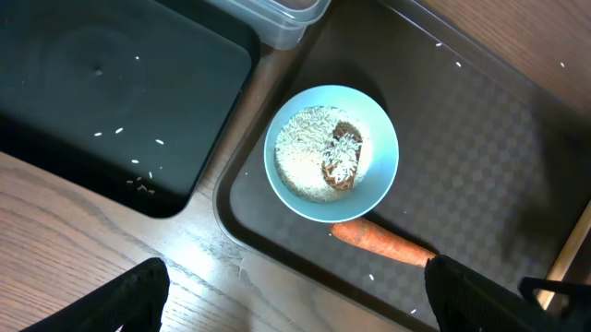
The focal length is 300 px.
<question>which direction should the robot hand go, and how much, to face the light-blue bowl near x=335, y=96 straight on
In mm, please. Just the number. Count left and down as positive.</question>
<answer>(-36, -7)</answer>
<question>How should I move, left or right, to get my gripper in line with the carrot near x=357, y=231?</question>
<answer>right</answer>
<question>Give me the fingertip distance to the black tray near x=487, y=197. In mm, please. Just the number.</question>
<answer>320</answer>
<question>What's the along-axis gap between the gripper tips and the light-blue bowl near x=335, y=96, in mm? Just the number.</question>
<answer>212</answer>
